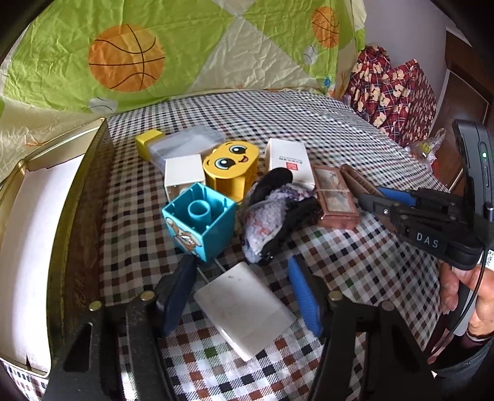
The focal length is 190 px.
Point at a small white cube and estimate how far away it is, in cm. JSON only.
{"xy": [183, 172], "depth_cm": 14.1}
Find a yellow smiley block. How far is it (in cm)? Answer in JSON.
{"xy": [232, 166], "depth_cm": 14.9}
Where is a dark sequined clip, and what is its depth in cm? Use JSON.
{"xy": [272, 216], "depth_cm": 11.9}
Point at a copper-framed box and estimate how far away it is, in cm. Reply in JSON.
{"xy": [334, 197], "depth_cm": 15.7}
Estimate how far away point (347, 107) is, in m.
0.454
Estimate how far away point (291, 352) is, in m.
0.087
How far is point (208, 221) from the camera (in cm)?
10.7
